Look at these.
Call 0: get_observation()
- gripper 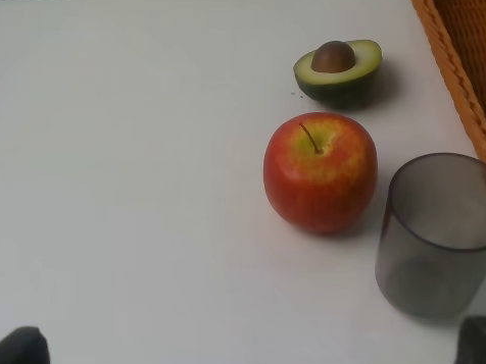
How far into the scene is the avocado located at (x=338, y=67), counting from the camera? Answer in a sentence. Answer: The z-distance from the camera to the avocado located at (x=338, y=67) is 49.7 centimetres.
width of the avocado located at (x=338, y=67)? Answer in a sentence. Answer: The span of the avocado located at (x=338, y=67) from edge to edge is 6.6 centimetres.
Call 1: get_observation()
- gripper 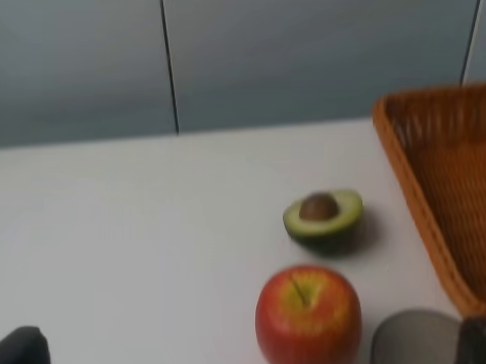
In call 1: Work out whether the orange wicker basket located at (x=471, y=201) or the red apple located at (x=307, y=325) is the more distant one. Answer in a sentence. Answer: In terms of distance to the camera, between the orange wicker basket located at (x=471, y=201) and the red apple located at (x=307, y=325) the larger belongs to the orange wicker basket.
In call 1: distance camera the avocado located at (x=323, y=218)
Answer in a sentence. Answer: The avocado located at (x=323, y=218) sits 54.1 centimetres from the camera.
